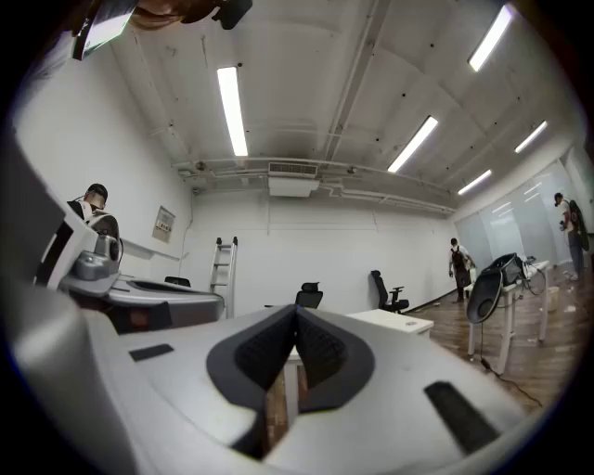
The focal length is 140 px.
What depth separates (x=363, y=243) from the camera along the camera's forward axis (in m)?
3.065

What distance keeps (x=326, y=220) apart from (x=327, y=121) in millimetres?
2008

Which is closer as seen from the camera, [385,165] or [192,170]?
[192,170]

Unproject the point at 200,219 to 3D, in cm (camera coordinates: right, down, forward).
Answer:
(-215.0, -34.9, 279.1)

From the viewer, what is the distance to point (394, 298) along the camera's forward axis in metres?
2.187

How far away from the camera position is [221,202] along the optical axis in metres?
2.981

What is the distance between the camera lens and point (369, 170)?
3065 millimetres

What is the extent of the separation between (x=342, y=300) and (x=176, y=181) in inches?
161.50

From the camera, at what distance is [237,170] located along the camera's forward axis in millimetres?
2512

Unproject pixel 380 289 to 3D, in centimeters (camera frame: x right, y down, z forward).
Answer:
(173.9, 113.3, 250.8)

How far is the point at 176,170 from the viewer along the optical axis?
2.156 metres

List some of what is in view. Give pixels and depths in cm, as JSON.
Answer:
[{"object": "white table", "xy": [394, 321], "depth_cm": 69.3}]

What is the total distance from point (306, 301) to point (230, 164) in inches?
113.25

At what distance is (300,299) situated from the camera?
7.001ft

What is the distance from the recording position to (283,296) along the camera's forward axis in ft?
8.185

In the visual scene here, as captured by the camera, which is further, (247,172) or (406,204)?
(406,204)

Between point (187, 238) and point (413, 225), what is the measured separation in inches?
231.62

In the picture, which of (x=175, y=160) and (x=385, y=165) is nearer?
(x=175, y=160)
